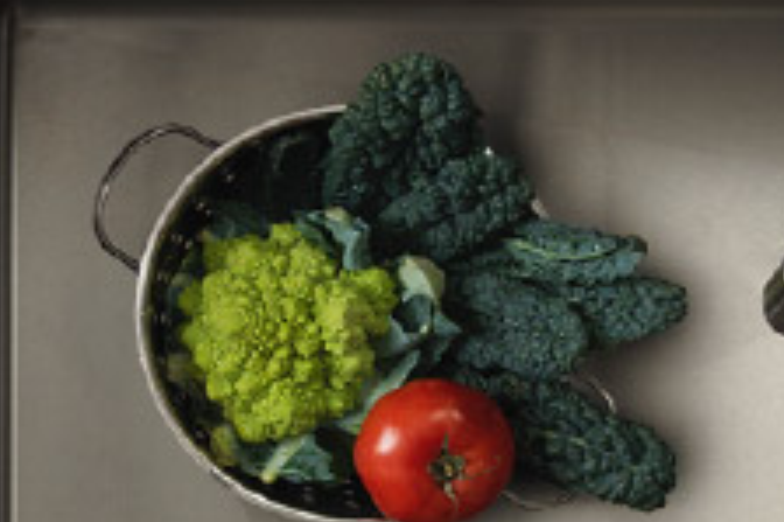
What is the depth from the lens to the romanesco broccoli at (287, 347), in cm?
91.9
